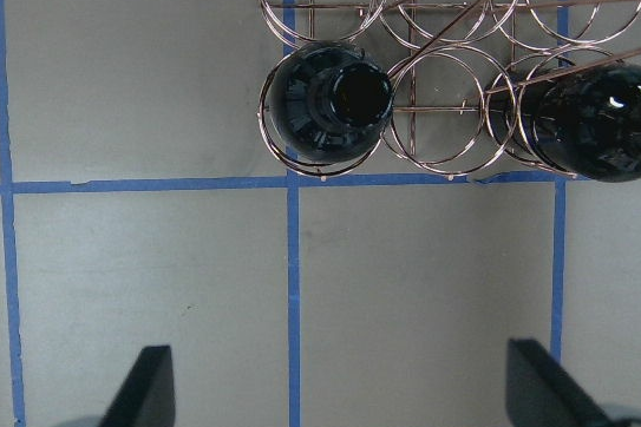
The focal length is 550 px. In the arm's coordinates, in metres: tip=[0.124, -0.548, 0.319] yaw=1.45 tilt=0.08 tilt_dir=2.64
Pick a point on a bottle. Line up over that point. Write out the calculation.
Bottle: at (331, 96)
Where the gripper would land: (300, 211)
Error right in the image ≈ 0.005 m
Error up in the image ≈ 0.080 m
Image right, in the arm's axes = (cos(yaw), sin(yaw)) = (cos(1.45), sin(1.45)) = (0.121, 0.993)
Image up, in the arm's axes = (-sin(yaw), cos(yaw)) = (-0.993, 0.121)
Move = error right · image right + error up · image up = 0.005 · (0.121, 0.993) + 0.080 · (-0.993, 0.121) = (-0.079, 0.015) m
Target = tip + move = (0.124, -0.548) + (-0.079, 0.015) = (0.045, -0.533) m
Distance to move = √((-0.079)² + 0.015²) = 0.080 m
Already lined up (within 0.02 m)? 0.080 ≥ 0.02, so no
